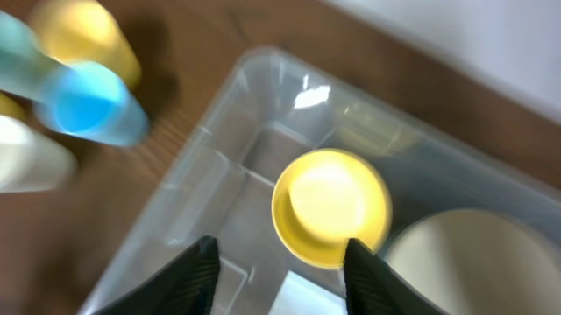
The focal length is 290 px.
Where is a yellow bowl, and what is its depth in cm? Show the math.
Position in the image: (331, 201)
Opposite edges: (277, 232), (383, 181)
Span in the image = sqrt((383 - 277)**2 + (232 - 181)**2) = 118 px
Real span ~ 12.0 cm
Depth = focal length * real span / span in the image = 290 * 12.0 / 118 = 29.5 cm
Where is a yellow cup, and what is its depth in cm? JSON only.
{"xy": [74, 26], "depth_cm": 31.5}
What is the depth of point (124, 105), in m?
0.281
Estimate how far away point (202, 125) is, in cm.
22.6
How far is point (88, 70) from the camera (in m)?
0.289
